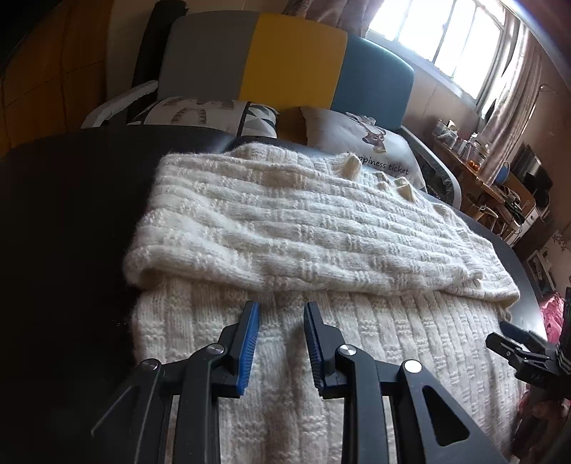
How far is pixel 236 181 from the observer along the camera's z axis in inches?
6.60

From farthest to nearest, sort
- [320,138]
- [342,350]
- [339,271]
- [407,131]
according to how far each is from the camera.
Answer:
[407,131]
[320,138]
[339,271]
[342,350]

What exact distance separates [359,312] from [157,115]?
0.734 metres

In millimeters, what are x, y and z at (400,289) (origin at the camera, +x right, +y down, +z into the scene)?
(93, 31, 151)

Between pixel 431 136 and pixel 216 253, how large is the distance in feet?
5.168

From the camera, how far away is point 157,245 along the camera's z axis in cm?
10.9

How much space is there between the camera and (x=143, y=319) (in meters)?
0.095

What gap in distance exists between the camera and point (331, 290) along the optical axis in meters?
0.137

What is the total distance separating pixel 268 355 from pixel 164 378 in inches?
2.15

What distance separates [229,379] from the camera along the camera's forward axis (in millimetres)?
68

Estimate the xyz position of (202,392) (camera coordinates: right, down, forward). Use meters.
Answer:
(-0.025, 0.045, 0.055)

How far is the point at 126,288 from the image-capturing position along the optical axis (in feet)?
0.398

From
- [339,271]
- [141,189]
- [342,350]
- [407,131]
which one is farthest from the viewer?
[407,131]

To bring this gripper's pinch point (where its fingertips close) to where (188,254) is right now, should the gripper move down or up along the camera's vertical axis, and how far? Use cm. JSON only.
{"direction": "up", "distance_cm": 3.2}

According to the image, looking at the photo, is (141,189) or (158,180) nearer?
(158,180)

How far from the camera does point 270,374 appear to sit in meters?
0.097

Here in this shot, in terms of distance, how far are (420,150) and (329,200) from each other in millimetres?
867

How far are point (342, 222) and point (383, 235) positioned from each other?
40 millimetres

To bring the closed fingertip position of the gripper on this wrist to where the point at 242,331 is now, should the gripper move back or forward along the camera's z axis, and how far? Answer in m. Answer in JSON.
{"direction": "back", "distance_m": 0.040}

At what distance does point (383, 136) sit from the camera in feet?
2.314

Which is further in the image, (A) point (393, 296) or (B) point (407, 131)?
(B) point (407, 131)

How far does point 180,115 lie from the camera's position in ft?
1.725

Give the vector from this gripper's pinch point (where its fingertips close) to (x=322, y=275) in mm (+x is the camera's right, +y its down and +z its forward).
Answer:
(26, -19, 3)

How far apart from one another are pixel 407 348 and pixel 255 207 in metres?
0.147

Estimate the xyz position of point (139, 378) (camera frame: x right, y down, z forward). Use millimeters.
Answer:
(-50, 46, 56)

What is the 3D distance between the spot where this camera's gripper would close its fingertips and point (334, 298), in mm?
34

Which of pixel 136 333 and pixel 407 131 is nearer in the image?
pixel 136 333
